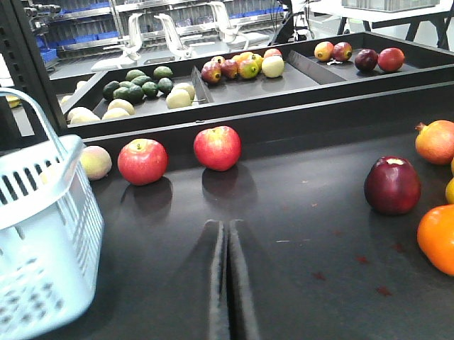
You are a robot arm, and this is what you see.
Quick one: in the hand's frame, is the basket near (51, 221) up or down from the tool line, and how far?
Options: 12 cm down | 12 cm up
12 cm down
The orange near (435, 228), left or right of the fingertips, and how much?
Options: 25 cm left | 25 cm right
25 cm right
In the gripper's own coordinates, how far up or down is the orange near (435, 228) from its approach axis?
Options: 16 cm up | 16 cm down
16 cm down
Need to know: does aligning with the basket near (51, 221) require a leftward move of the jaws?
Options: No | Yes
Yes
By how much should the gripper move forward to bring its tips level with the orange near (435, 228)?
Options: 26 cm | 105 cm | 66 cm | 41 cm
26 cm
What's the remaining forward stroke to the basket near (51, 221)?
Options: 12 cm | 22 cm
22 cm
